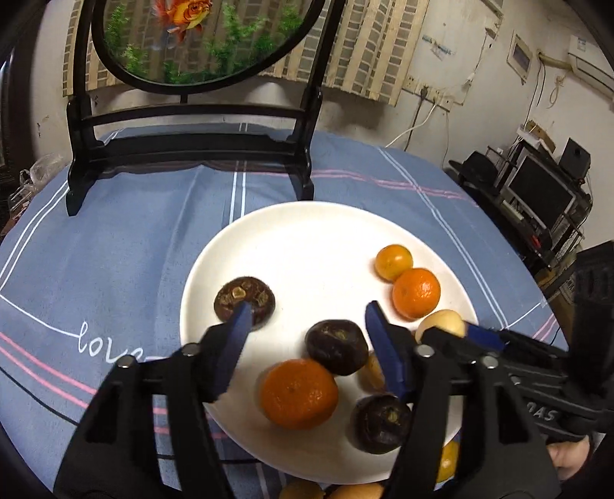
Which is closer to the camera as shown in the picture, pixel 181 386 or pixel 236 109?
pixel 181 386

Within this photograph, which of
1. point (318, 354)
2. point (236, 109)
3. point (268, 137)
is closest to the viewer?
point (318, 354)

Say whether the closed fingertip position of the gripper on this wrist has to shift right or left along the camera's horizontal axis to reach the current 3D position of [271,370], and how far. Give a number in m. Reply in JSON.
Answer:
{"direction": "left", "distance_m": 0.020}

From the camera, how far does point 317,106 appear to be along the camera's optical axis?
10.90 inches

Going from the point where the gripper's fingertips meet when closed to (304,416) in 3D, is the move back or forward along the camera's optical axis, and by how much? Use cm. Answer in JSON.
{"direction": "back", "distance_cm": 2.9}

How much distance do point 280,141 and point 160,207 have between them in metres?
0.183

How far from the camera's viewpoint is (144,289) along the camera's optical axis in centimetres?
16.0

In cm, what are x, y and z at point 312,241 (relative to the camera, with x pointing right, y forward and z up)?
(0.5, 23.9, 0.2)

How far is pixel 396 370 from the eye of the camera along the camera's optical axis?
0.072 metres

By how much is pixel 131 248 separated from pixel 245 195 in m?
0.157

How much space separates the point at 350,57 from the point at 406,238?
0.749 m

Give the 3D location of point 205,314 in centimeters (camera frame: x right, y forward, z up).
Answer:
(-7.0, 14.8, -4.9)

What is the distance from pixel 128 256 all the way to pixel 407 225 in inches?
13.34

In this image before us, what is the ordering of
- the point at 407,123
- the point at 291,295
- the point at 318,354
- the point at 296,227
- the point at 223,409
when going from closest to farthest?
the point at 223,409, the point at 318,354, the point at 291,295, the point at 296,227, the point at 407,123

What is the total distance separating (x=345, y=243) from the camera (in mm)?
249

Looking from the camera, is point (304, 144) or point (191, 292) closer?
point (191, 292)

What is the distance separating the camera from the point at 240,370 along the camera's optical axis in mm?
139

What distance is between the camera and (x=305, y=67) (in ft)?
2.194

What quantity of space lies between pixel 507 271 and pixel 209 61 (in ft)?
1.772

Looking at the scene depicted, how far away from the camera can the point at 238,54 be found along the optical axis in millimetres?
212

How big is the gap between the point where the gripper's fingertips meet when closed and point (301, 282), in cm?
7.6

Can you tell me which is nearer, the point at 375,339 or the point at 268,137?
the point at 375,339

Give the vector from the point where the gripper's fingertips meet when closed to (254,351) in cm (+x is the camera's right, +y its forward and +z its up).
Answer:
(-3.7, 2.2, -4.2)

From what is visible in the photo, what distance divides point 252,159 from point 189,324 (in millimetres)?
253

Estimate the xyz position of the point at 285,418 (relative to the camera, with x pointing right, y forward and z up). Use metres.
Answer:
(-0.011, 0.101, -0.094)

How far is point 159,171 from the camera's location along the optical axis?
28.6cm

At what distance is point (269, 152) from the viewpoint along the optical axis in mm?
316
